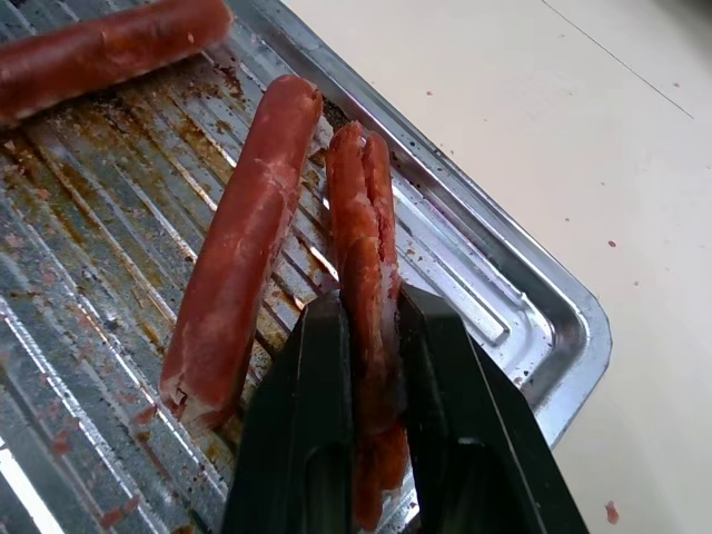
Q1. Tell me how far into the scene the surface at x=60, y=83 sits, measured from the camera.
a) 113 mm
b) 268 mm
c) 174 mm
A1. a) 113 mm

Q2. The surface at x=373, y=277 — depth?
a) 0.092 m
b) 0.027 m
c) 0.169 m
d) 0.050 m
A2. a) 0.092 m

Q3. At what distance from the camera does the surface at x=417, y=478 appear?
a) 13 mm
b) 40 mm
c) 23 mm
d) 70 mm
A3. d) 70 mm

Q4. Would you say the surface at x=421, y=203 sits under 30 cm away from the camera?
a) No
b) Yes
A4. b) Yes

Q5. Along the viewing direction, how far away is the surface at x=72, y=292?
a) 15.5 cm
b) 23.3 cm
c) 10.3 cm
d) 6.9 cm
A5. c) 10.3 cm

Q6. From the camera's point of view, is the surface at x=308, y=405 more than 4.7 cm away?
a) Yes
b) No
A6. a) Yes

